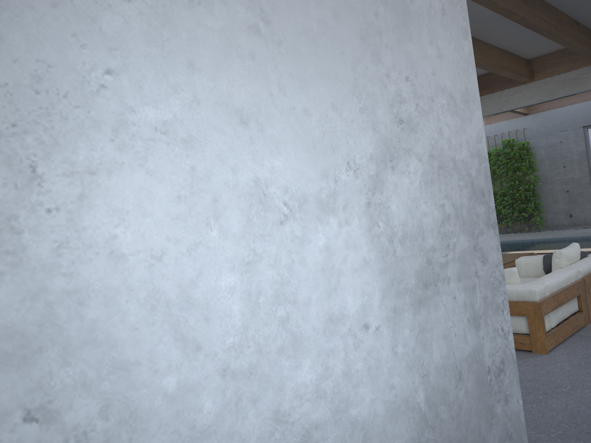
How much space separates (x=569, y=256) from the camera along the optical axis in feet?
16.5

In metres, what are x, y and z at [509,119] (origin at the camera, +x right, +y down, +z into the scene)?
(5.81, -2.77, 13.86)

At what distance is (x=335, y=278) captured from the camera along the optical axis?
1250 millimetres

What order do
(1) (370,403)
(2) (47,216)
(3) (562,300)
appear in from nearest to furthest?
(2) (47,216)
(1) (370,403)
(3) (562,300)

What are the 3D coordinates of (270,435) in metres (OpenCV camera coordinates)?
(-0.05, 0.45, 1.08)

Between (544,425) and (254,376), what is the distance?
2.50 meters

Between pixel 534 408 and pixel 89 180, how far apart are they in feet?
10.3

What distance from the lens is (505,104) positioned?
9524mm

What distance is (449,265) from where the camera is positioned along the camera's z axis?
62.8 inches

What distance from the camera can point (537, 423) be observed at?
2.93 meters

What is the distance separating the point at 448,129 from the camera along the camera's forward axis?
1.66 metres

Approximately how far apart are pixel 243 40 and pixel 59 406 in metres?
0.80

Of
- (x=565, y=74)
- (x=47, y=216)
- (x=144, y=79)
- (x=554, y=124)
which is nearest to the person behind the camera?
(x=47, y=216)

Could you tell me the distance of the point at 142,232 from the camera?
926 mm

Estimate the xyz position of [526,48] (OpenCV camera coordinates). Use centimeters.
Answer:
(385, -288, 852)

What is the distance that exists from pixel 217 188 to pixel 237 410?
0.45 meters

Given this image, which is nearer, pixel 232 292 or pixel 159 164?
pixel 159 164

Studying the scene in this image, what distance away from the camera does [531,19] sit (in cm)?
639

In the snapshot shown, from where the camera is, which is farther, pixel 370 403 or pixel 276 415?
pixel 370 403

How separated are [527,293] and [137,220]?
3919 millimetres

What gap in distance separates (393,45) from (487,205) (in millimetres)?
667

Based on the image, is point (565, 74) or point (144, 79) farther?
point (565, 74)

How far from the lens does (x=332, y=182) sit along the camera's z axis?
127cm
